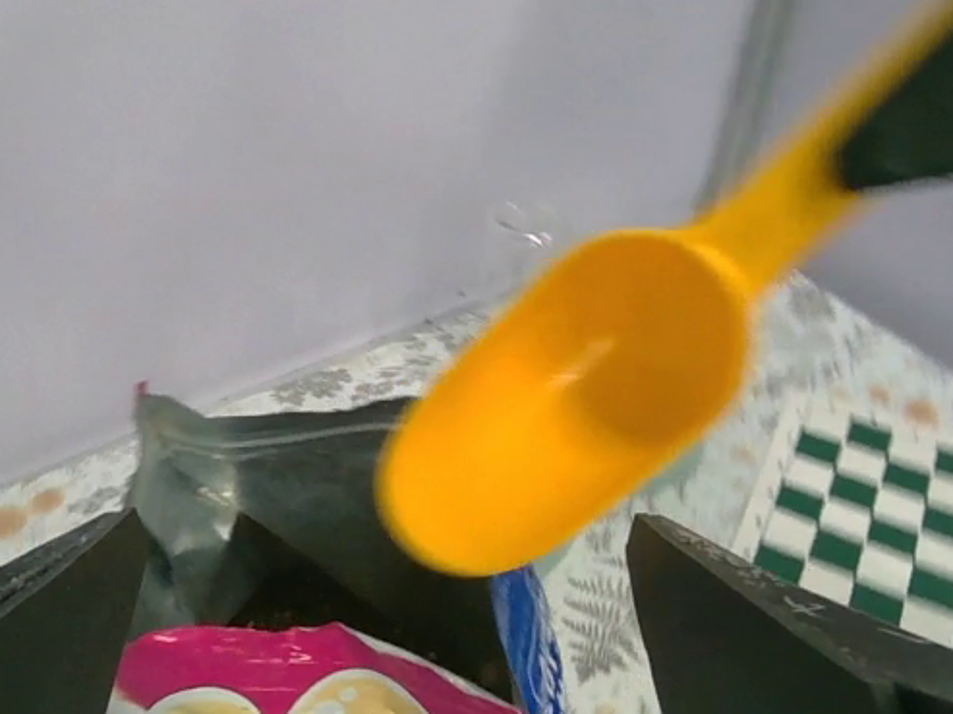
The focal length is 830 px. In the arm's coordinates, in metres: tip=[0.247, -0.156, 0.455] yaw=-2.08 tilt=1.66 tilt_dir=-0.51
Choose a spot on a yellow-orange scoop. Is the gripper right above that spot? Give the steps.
Yellow-orange scoop: at (598, 378)
Where the gripper would land: below the picture
Error right in the picture ≈ 0.060 m
Error up in the picture ≈ 0.085 m
Picture right, in the arm's axes = (cos(yaw), sin(yaw)) = (cos(-2.08), sin(-2.08)) = (-0.487, -0.873)
Picture up, in the arm's axes = (-sin(yaw), cos(yaw)) = (0.873, -0.487)
Move = error right × picture right + error up × picture up = 0.060 × (-0.487, -0.873) + 0.085 × (0.873, -0.487) = (0.045, -0.094) m
New position = tip + move = (0.247, -0.156) + (0.045, -0.094) = (0.292, -0.250) m
Length of the move = √(0.045² + (-0.094)²) = 0.104 m
Lined up (within 0.02 m)? 0.104 ≥ 0.02, so no
